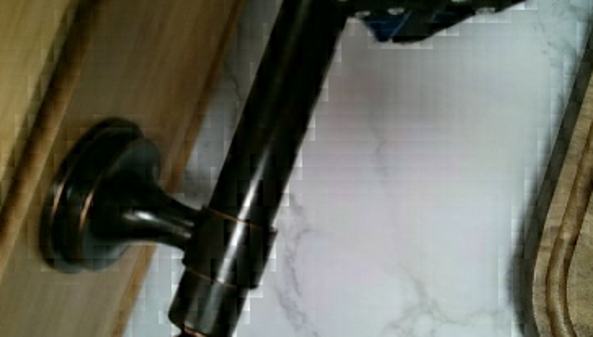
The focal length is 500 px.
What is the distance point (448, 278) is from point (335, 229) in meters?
0.06

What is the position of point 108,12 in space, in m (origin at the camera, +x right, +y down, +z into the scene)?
(-0.050, -0.041, 0.133)

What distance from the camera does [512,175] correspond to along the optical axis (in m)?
0.23

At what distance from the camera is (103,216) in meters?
0.14

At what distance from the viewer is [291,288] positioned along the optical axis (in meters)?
0.24

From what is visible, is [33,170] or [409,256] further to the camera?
[409,256]

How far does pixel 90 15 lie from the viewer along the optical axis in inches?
4.97

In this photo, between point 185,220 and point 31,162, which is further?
point 185,220

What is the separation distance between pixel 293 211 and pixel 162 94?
0.284 ft

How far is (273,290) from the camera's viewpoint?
0.24 m

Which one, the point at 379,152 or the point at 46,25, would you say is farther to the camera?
the point at 379,152

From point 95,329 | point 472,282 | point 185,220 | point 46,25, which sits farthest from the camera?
point 472,282

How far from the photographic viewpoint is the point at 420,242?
232 mm

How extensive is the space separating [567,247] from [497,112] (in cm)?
6.6

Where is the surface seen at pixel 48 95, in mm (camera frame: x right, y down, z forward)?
(-63, -18, 127)

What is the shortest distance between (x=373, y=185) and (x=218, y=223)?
0.360 feet

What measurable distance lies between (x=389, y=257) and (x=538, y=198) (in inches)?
2.80

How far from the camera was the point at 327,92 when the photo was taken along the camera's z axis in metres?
0.24

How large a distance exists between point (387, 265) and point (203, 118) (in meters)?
0.11

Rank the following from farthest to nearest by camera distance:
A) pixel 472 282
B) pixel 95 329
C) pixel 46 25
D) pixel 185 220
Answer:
pixel 472 282 → pixel 95 329 → pixel 185 220 → pixel 46 25

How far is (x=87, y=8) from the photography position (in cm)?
12.4

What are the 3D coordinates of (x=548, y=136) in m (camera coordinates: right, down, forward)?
(0.114, -0.014, 0.230)

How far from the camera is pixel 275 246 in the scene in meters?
0.24
